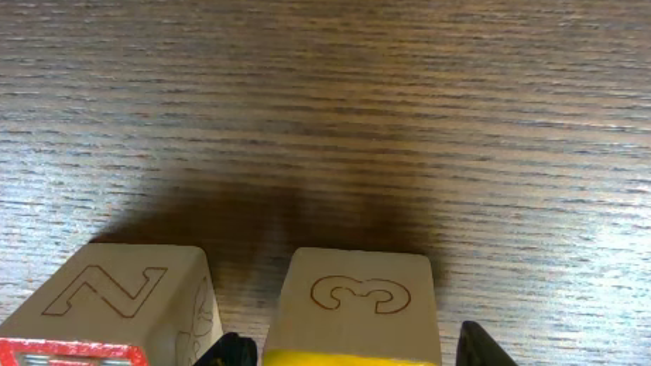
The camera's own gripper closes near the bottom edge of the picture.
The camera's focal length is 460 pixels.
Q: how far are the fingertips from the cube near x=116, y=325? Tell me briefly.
Distance from the fingertips to the cube near x=116, y=325: 4.3 cm.
